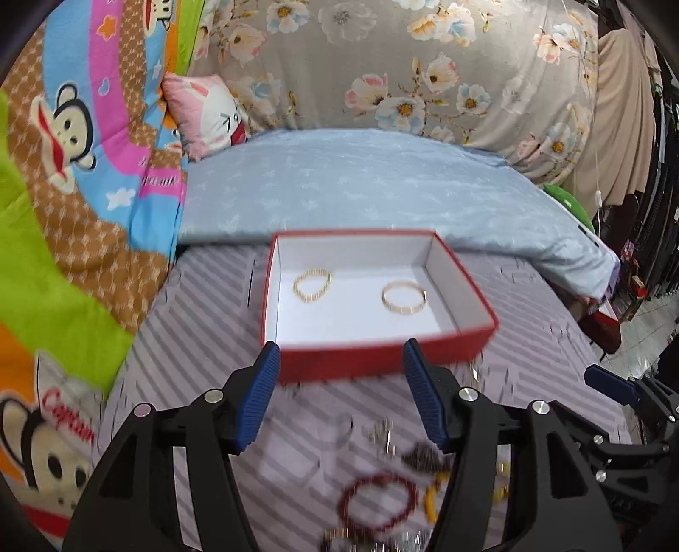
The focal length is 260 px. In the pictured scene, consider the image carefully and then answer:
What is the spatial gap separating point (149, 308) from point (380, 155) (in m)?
0.786

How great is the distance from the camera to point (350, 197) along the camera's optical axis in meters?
0.502

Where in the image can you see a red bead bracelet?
(378, 503)

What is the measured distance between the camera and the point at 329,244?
35.1 centimetres

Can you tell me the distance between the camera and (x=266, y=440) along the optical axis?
7.45 inches

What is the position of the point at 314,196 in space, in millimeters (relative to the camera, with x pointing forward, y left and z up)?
(493, 49, 154)

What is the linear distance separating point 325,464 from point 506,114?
1.351m

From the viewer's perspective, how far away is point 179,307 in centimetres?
29.6

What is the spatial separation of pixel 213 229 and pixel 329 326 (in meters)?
0.254

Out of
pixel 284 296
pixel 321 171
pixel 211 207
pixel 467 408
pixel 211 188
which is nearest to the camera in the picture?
pixel 467 408

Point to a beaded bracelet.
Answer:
[313,285]

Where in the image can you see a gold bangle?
[404, 296]

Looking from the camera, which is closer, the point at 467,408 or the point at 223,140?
the point at 467,408

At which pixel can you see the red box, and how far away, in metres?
(382, 357), 0.219 metres

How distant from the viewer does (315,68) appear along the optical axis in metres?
0.792

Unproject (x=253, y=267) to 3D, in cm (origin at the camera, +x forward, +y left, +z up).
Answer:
(37.1, 12.7, 1.2)

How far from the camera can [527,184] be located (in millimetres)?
877

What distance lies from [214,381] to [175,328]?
0.316 feet

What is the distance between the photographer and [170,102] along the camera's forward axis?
22.67 inches

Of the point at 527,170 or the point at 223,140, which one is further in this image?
the point at 527,170

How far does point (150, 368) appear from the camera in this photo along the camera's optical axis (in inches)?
8.72
